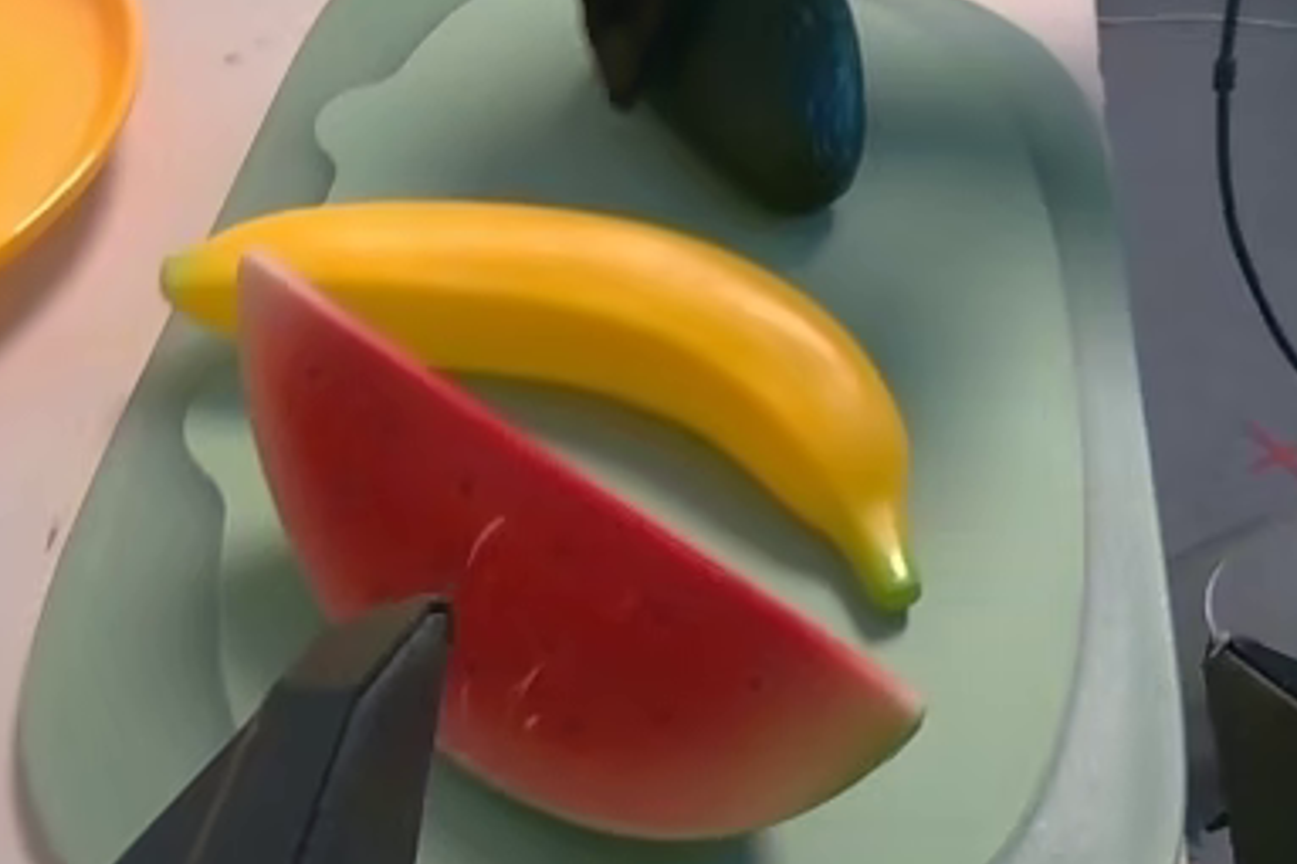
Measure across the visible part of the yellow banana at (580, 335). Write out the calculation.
Real span ≈ 12.3 cm
Endpoints: (285, 212), (904, 470)
Span in the image = √((904 − 285)² + (470 − 212)²) = 671 px
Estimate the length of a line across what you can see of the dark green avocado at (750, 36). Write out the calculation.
Real span ≈ 4.5 cm
Endpoints: (667, 21), (857, 56)
Span in the image = √((857 − 667)² + (56 − 21)²) = 193 px
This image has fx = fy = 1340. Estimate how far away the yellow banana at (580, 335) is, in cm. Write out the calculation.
Depth = focal length × real span / span in the image = 1340 × 12.3 / 671 = 24.6 cm
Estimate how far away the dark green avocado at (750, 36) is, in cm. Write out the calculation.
Depth = focal length × real span / span in the image = 1340 × 4.5 / 193 = 31.2 cm
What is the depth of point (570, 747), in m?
0.190
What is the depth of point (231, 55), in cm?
32.7
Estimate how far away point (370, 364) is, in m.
0.190
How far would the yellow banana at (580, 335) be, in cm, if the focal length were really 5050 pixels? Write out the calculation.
Depth = focal length × real span / span in the image = 5050 × 12.3 / 671 = 92.6 cm
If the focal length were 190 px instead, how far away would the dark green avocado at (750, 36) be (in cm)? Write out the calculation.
Depth = focal length × real span / span in the image = 190 × 4.5 / 193 = 4.4 cm
